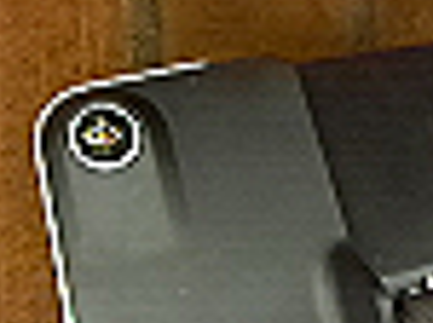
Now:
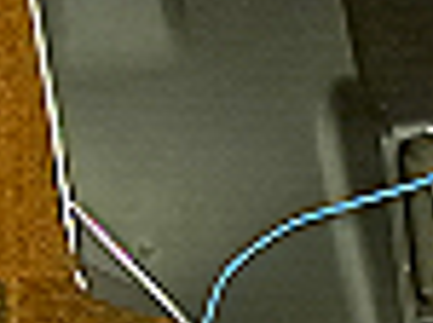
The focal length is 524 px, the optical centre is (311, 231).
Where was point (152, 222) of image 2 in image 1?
out of view
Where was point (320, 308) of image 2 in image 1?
out of view
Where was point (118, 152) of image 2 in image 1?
out of view
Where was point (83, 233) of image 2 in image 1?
out of view
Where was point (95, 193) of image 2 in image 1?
out of view
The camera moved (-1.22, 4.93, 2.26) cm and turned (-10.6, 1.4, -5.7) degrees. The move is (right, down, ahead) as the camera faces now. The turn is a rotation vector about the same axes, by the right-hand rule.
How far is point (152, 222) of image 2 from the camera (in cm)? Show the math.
Match in image 1: out of view, so can't triangulate
Depth by eye ≈ 36.9 cm
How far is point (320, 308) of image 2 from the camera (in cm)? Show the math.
Match in image 1: out of view, so can't triangulate
Depth by eye ≈ 38.2 cm
